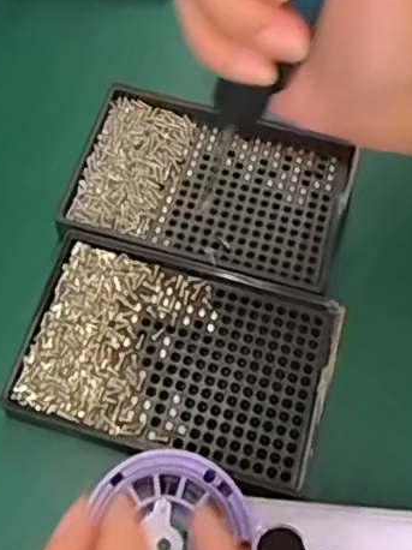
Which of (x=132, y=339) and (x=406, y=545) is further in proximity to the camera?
(x=132, y=339)

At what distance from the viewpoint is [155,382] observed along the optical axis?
0.327 meters

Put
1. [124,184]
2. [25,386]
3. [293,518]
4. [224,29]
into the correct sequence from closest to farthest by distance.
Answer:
[224,29], [293,518], [25,386], [124,184]

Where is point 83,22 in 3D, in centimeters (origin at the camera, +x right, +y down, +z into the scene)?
(-8.1, -16.6, 44.2)

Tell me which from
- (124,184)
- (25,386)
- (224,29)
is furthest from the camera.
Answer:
(124,184)

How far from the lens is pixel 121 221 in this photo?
35.3 cm

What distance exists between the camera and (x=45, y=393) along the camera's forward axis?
317 millimetres

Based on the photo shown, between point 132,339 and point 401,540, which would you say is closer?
point 401,540

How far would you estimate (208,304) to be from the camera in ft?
1.124

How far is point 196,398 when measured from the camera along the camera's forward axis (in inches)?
12.77

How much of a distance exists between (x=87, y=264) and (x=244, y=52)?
15.4 centimetres

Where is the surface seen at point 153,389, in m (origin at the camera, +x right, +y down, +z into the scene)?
(-0.024, 0.051, 0.325)

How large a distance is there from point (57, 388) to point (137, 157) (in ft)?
0.412

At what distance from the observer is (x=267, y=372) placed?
33.2cm

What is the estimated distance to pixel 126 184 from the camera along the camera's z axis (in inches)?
14.17

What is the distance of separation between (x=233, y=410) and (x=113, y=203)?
0.386ft

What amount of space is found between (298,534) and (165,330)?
10.5cm

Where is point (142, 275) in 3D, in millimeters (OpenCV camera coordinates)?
(-31, 0, 343)

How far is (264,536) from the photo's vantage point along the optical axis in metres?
0.276

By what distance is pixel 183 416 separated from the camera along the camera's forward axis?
32.2 cm

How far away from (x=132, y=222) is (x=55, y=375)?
84 mm

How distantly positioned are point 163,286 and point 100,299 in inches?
1.23

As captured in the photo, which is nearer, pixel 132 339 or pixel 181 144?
pixel 132 339
